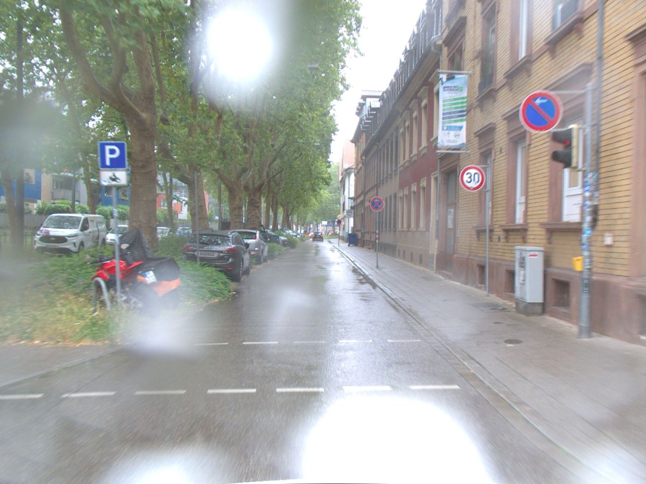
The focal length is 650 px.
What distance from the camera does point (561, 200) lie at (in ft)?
39.2

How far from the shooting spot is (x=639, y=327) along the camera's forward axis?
8.49 metres

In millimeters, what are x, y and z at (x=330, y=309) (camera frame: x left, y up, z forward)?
(-163, -1337, 13422)

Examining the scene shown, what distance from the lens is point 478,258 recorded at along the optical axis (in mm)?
17491

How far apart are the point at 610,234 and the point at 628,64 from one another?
2.33m

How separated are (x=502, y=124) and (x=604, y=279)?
8.79ft

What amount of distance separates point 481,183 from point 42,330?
10.1 meters

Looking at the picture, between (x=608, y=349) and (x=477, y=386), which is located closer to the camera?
(x=477, y=386)

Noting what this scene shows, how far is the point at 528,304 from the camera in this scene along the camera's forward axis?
1205 centimetres

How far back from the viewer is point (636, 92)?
885 cm

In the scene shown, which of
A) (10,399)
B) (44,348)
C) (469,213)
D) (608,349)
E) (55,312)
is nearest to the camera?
(10,399)

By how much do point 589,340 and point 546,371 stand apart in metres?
2.05

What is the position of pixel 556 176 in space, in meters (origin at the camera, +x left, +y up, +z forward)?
(-4.34, 1.16, 12.05)

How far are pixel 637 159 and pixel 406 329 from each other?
173 inches

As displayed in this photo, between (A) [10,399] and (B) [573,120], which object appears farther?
(B) [573,120]

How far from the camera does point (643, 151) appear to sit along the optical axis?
28.5ft

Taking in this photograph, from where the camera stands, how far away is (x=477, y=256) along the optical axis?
58.2 feet

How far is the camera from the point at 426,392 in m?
6.70

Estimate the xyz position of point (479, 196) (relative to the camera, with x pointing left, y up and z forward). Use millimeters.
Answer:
(-4240, 1182, 17639)

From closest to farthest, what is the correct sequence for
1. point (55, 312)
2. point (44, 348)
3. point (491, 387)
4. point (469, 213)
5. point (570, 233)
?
point (491, 387) < point (44, 348) < point (55, 312) < point (570, 233) < point (469, 213)

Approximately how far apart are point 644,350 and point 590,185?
9.99 feet

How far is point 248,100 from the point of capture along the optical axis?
42.2 m

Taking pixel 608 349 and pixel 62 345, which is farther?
pixel 62 345
